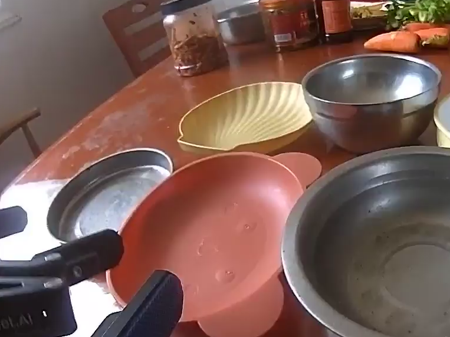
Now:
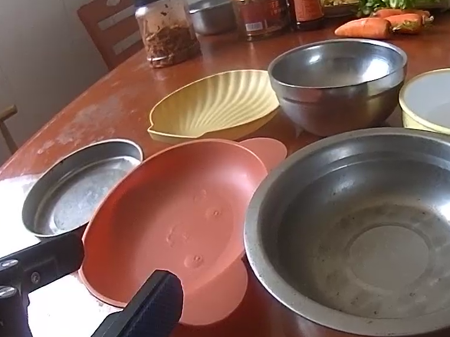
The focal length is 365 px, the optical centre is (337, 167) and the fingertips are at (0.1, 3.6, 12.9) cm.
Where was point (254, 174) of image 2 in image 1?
[288, 189]
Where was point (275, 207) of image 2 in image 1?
[312, 225]
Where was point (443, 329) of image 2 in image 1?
out of view
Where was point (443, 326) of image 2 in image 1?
out of view
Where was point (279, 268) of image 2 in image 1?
[316, 286]
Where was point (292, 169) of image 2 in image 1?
[329, 186]
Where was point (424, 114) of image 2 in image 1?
out of view
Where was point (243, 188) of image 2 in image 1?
[277, 203]
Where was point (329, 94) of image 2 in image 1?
[364, 111]
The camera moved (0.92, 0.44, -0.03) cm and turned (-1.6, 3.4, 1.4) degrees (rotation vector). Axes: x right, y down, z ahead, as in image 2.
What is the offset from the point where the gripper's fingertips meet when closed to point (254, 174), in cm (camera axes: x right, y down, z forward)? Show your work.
Same point in image 1: (288, 189)
Lens distortion: too large to triangulate
Estimated depth ~ 25.3 cm
Right of the camera = (x - centre x) * depth / focal length = (254 - 337) * 25.3 / 365 = -5.8 cm
Down from the camera = (y - centre y) * depth / focal length = (174 - 167) * 25.3 / 365 = 0.5 cm
From the fingertips = (right, down, depth) - fingertips = (-5.8, 0.5, 25.3) - (0.1, 3.6, 12.9) = (-5.9, -3.1, 12.4) cm
Between the fingers? no
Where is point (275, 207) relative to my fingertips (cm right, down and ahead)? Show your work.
Same point in image 1: (312, 225)
Lens distortion: small
Corrected for the turn = (312, 225) rotated by (1.6, -3.4, -1.4) degrees = (292, 216)
Disparity in x = 292 - 275 = 17 px
Pixels from centre = 292 - 337 = -45 px
Depth = (focal length * move right - pixels from centre * move ahead) / disparity = (365 * 0.92 - (-45) * (-0.03)) / 17 = (335.8 - 1.35) / 17 = 334.45 / 17 = 19.7 cm
Right of the camera = (x - centre x) * depth / focal length = (275 - 337) * 19.7 / 365 = -3.3 cm
Down from the camera = (y - centre y) * depth / focal length = (207 - 167) * 19.7 / 365 = 2.2 cm
From the fingertips = (right, down, depth) - fingertips = (-3.3, 2.2, 19.7) - (0.1, 3.6, 12.9) = (-3.4, -1.4, 6.8) cm
Between the fingers? no
